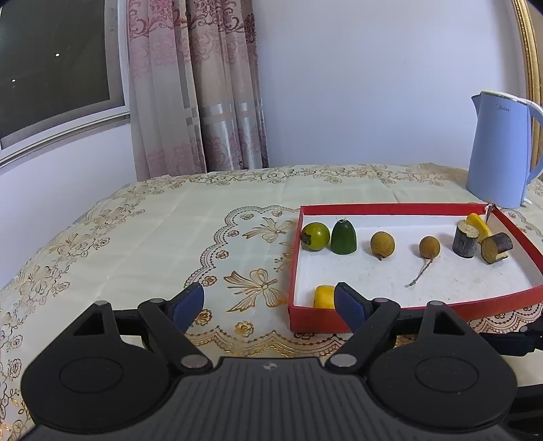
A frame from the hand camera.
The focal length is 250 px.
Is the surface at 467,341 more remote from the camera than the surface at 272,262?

Nope.

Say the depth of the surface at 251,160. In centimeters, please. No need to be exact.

115 cm.

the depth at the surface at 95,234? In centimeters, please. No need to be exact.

41 cm.

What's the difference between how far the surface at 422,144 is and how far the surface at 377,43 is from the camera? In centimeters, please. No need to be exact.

14 cm.

